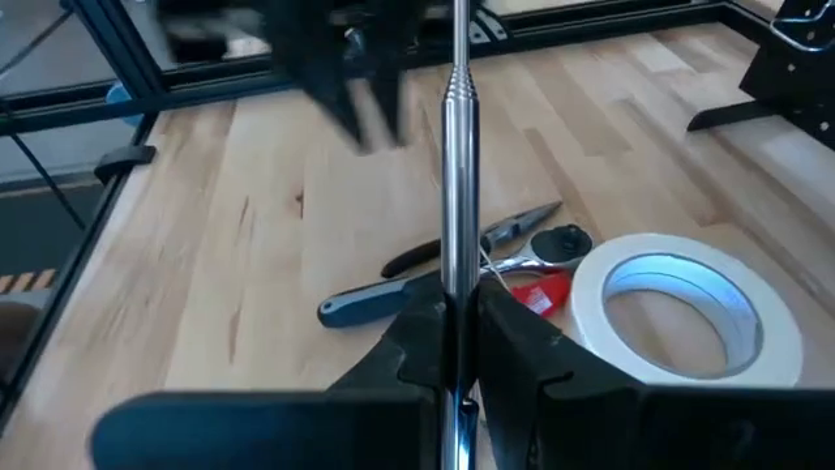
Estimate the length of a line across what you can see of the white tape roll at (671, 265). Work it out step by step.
Actual size ~ 11.4 cm
Edges: (571, 306), (790, 313)
Size in the image = sqrt((790 - 571)**2 + (313 - 306)**2) = 219 px
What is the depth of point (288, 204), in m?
0.381
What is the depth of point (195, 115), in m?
0.503
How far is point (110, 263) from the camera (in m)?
0.352
